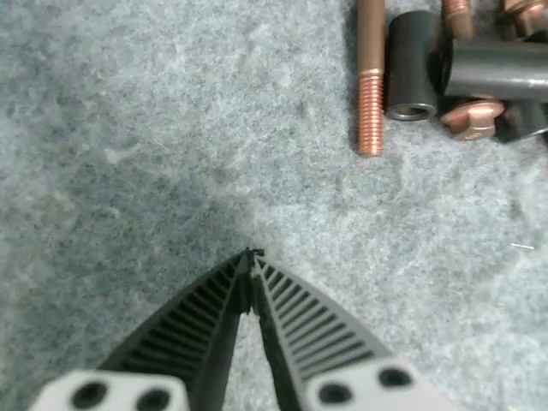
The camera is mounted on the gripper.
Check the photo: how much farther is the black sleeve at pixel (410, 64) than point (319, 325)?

38 mm

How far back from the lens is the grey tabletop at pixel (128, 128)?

130 mm

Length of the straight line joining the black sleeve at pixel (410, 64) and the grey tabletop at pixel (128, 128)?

98 mm

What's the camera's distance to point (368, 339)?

88 mm

